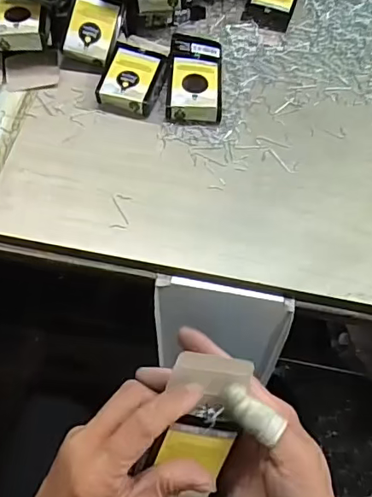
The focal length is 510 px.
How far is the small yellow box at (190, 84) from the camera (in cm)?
52.2
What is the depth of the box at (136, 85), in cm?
52.0
